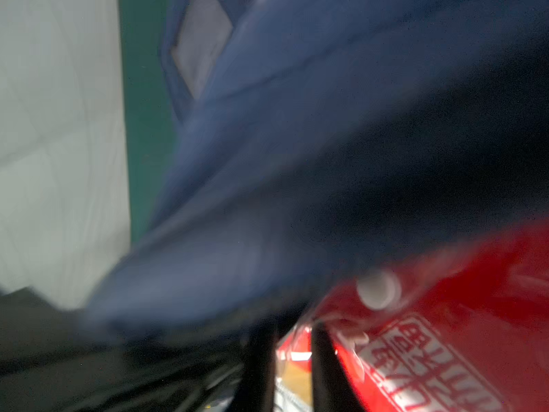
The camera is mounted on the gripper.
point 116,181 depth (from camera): 46.6 centimetres
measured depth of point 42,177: 38.4 centimetres
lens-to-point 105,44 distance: 40.2 centimetres
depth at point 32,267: 40.6 centimetres
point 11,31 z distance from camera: 32.2 centimetres
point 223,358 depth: 7.6 centimetres
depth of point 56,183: 39.9 centimetres
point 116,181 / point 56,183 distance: 8.8 centimetres
